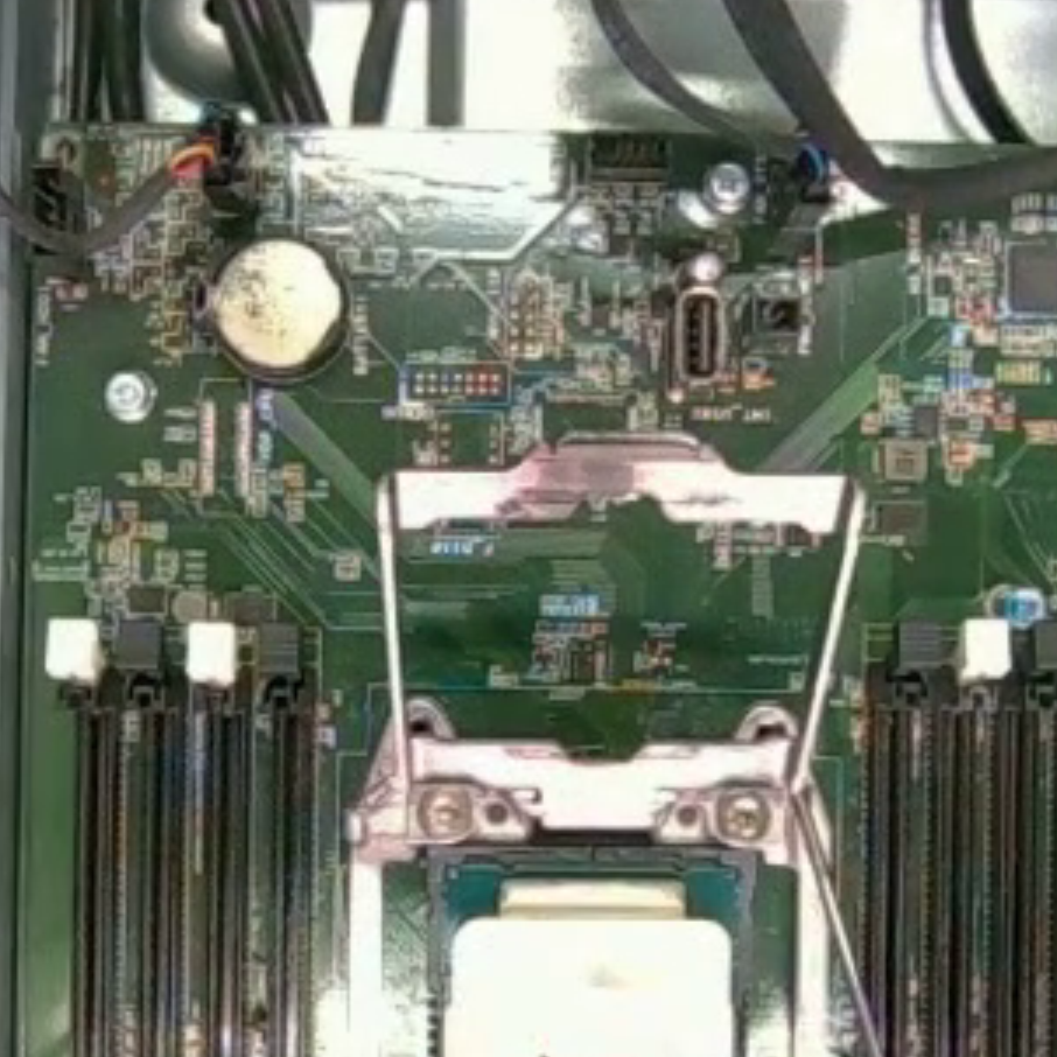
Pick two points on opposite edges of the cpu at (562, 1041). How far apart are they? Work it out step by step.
Real span: about 4.6 cm
Edge pixels: (442, 1041), (736, 1041)
Span in the image = 736 - 442 = 294 px
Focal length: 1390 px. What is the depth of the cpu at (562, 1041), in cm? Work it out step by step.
Distance = focal length * real span / span in the image = 1390 * 4.6 / 294 = 21.7 cm
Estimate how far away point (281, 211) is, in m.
0.23
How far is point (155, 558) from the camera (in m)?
0.22
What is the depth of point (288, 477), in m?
0.22
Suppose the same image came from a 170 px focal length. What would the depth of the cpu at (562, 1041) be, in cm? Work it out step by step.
Distance = focal length * real span / span in the image = 170 * 4.6 / 294 = 2.7 cm
